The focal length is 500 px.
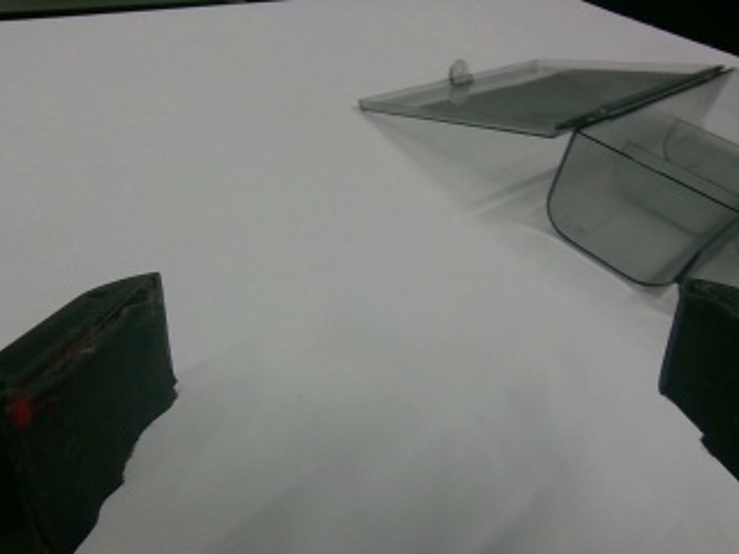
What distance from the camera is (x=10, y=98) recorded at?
248mm

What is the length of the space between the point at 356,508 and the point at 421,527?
0.016 metres

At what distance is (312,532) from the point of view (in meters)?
0.118

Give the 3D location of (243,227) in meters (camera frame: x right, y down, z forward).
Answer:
(-0.049, -0.019, 0.196)

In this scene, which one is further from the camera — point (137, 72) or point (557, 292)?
point (137, 72)

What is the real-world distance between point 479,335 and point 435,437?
0.043 m

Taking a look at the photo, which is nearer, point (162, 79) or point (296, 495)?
point (296, 495)

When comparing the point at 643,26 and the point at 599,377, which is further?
the point at 643,26

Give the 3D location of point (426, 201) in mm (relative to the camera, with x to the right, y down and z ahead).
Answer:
(25, -33, 224)

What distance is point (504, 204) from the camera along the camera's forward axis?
0.230m

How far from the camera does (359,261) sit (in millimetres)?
189

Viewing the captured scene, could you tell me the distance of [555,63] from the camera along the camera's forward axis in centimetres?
39.2

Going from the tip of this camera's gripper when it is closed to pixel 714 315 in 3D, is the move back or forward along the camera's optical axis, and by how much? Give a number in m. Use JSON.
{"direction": "back", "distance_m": 0.035}

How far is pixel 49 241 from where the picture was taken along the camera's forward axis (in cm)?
17.7

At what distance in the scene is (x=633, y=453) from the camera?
144mm

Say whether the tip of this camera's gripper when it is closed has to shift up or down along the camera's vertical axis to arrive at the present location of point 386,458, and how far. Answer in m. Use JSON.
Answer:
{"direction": "down", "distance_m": 0.041}

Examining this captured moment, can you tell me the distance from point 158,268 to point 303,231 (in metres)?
0.055

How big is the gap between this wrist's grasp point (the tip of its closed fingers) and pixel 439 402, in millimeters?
47

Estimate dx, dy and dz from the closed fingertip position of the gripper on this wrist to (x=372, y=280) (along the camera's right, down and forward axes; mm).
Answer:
(-8, -6, 69)

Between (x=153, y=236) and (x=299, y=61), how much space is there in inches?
7.61

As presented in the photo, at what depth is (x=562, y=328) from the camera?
176 millimetres

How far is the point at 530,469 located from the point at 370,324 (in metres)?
0.065

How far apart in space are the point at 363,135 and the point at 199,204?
0.329 ft

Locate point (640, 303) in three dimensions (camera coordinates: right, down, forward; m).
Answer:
(0.104, 0.010, 0.192)

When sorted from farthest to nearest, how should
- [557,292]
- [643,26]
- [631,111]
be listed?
[643,26], [631,111], [557,292]

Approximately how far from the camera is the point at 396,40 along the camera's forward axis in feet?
1.259

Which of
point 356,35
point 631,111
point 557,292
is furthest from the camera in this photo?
point 356,35
